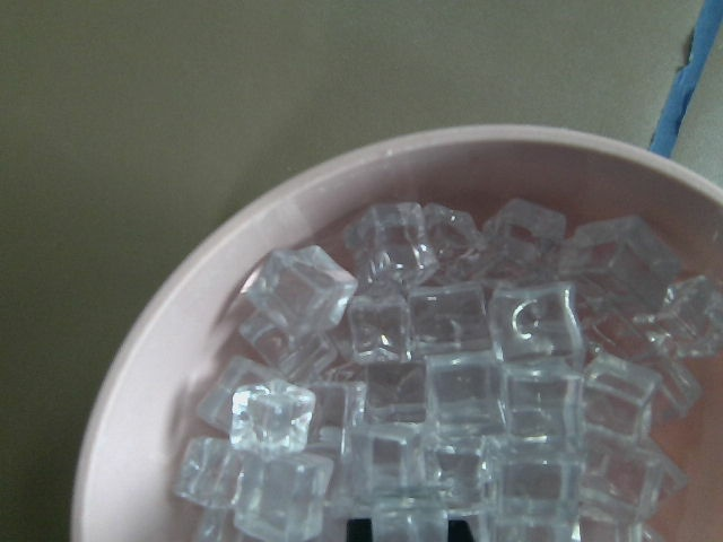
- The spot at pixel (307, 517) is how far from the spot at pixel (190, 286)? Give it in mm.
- approx. 87 mm
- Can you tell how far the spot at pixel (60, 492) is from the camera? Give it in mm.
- approx. 220 mm
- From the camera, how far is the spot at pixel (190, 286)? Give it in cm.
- approx. 12.1 cm
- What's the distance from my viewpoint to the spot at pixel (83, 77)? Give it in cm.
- approx. 20.7 cm
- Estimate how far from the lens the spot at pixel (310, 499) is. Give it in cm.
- approx. 16.2 cm
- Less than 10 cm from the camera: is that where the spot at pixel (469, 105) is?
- no
